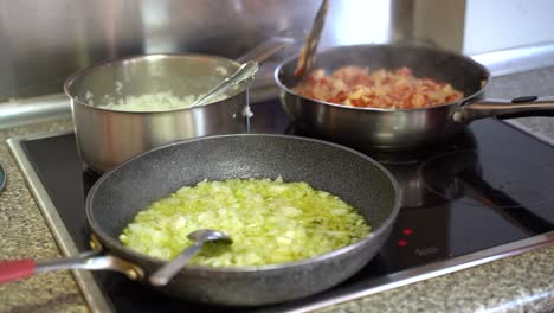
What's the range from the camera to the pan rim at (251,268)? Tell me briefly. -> Close to 873mm.
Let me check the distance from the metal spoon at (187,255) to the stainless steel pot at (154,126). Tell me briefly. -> Roughly 246mm.
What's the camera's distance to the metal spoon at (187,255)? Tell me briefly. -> That's 886mm.
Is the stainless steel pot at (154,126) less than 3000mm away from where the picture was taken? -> Yes
